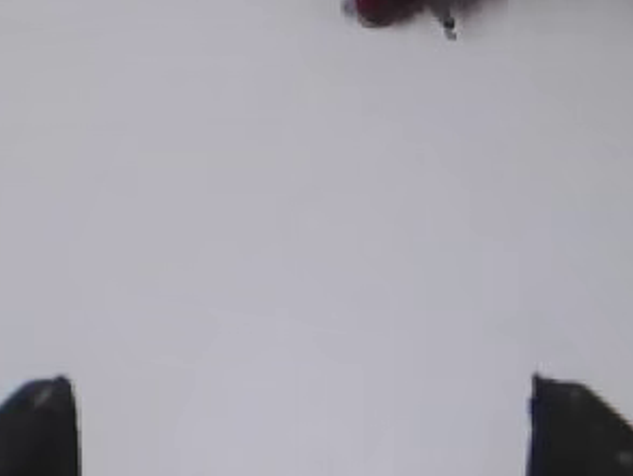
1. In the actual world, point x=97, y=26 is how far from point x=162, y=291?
0.151 m
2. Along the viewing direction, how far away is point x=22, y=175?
0.433 m
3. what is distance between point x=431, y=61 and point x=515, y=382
0.153 m
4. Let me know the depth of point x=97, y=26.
0.482 m
